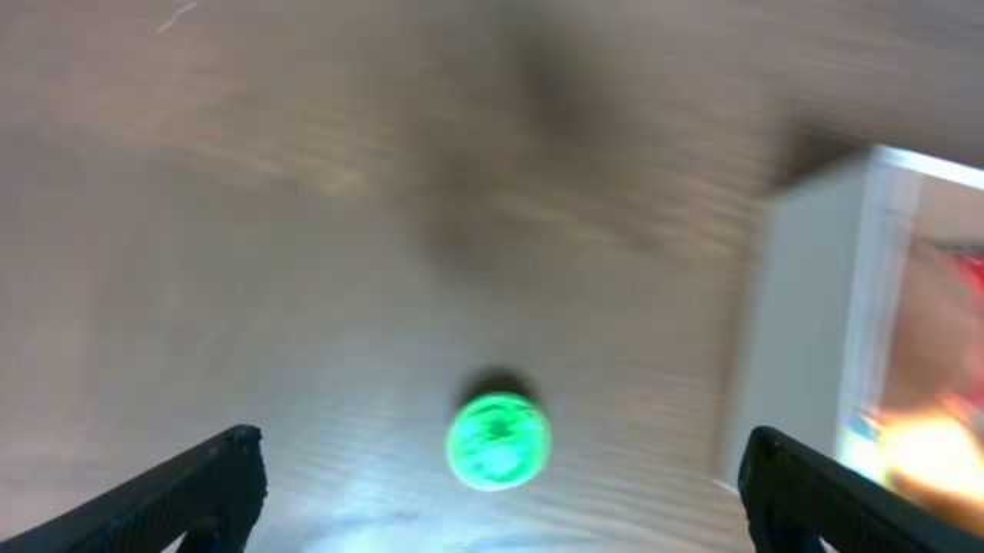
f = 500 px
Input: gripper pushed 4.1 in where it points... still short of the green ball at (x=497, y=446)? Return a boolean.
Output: true
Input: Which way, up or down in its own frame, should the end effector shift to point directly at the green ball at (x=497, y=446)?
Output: down
